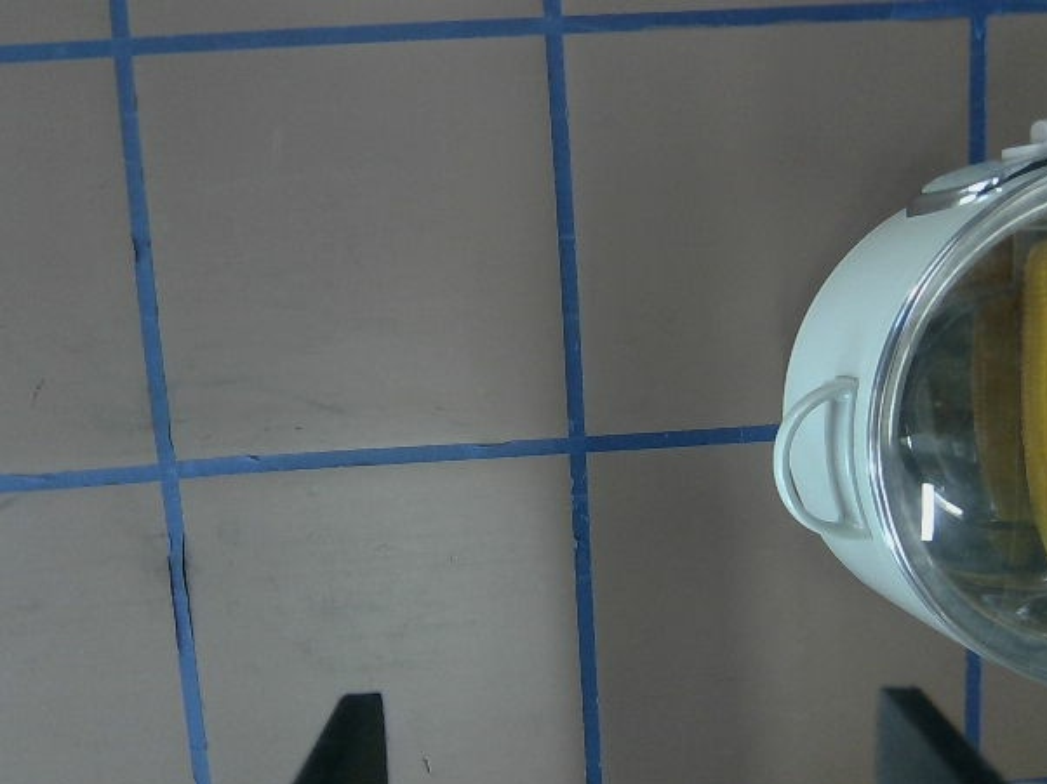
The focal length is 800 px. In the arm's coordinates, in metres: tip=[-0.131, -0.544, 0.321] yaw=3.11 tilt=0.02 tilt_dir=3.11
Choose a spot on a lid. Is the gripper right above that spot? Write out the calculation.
Lid: at (992, 418)
Spot straight below the gripper: (569, 460)
Gap right in the image ~ 0.224 m
Gap up in the image ~ 0.027 m
Image right, in the arm's axes = (cos(yaw), sin(yaw)) = (cos(3.11), sin(3.11)) = (-1.000, 0.032)
Image up, in the arm's axes = (-sin(yaw), cos(yaw)) = (-0.032, -1.000)
Move = gap right * image right + gap up * image up = 0.224 * (-1.000, 0.032) + 0.027 * (-0.032, -1.000) = (-0.225, -0.020) m
New position = tip + move = (-0.131, -0.544) + (-0.225, -0.020) = (-0.356, -0.564) m
Length of the move = sqrt((-0.225)**2 + (-0.020)**2) = 0.226 m
Lined up (within 0.02 m)? 0.226 >= 0.02, so no
